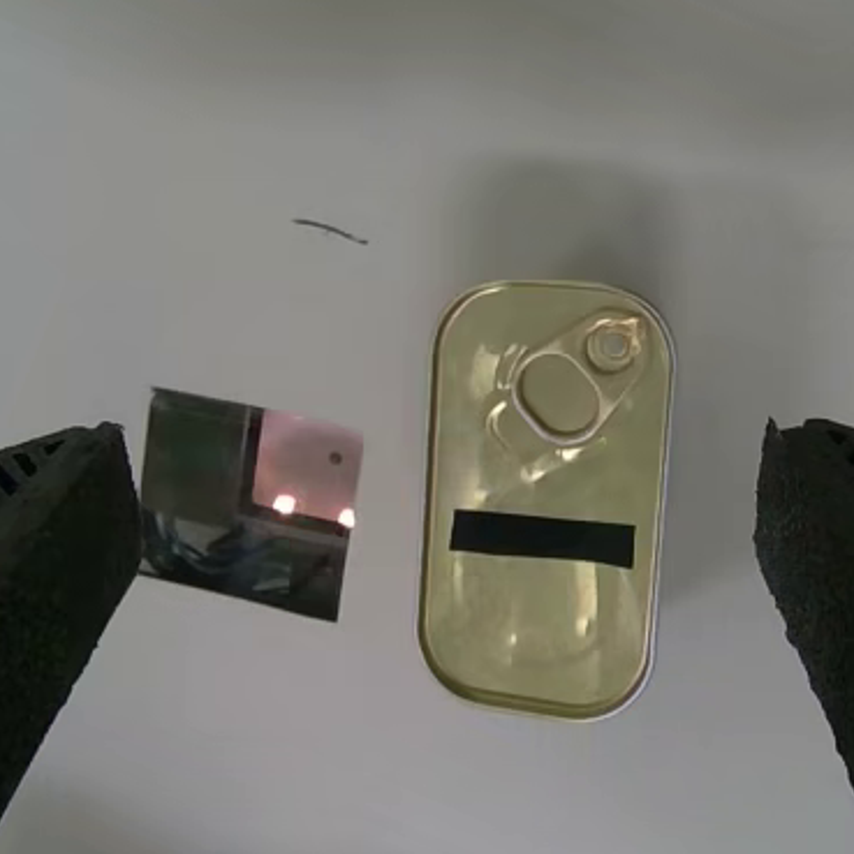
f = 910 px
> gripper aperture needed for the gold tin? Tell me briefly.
Maybe 53 mm.
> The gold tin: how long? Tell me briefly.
Roughly 97 mm.
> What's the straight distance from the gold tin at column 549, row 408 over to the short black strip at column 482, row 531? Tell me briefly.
Somewhere around 32 mm.
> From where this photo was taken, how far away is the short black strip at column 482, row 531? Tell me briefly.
That's 208 mm.
